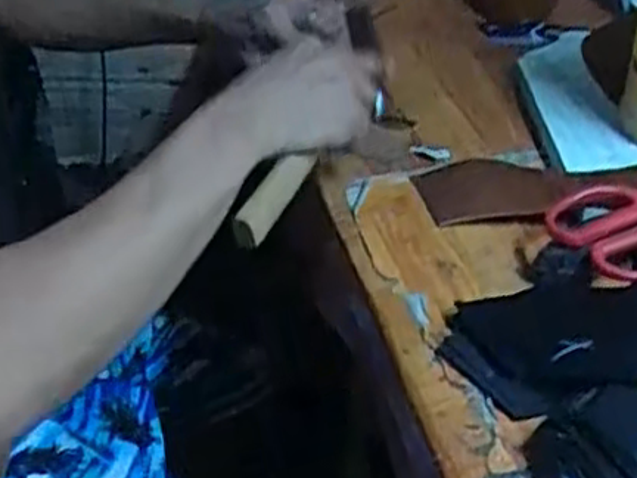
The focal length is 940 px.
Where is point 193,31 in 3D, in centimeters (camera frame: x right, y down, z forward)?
(-11.8, -19.7, 90.3)

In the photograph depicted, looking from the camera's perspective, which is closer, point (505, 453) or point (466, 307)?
point (505, 453)

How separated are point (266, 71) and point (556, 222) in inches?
8.65

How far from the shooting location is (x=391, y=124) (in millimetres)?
755

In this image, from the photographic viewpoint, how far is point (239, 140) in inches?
23.24

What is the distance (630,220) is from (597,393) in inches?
6.33

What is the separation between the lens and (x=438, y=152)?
72.9cm

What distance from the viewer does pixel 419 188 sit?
2.255ft

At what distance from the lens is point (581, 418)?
469mm

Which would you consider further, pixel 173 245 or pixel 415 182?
pixel 415 182

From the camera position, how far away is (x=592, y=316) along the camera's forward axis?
524 millimetres

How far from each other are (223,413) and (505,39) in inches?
18.78

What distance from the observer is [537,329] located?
0.530 meters

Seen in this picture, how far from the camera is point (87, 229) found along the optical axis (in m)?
0.523

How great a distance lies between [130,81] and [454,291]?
0.683m

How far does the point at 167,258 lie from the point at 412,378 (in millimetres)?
152

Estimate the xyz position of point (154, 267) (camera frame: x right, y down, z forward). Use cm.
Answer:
(-9.1, 1.6, 52.7)

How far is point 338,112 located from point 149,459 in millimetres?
341

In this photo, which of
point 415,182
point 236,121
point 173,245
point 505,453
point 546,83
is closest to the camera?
point 505,453

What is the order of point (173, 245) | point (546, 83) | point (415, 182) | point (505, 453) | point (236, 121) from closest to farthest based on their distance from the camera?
point (505, 453)
point (173, 245)
point (236, 121)
point (415, 182)
point (546, 83)

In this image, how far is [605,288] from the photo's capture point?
0.542 metres

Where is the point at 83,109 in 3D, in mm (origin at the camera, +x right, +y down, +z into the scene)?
(-301, -166, 1230)

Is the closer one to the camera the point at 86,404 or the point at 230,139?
the point at 230,139
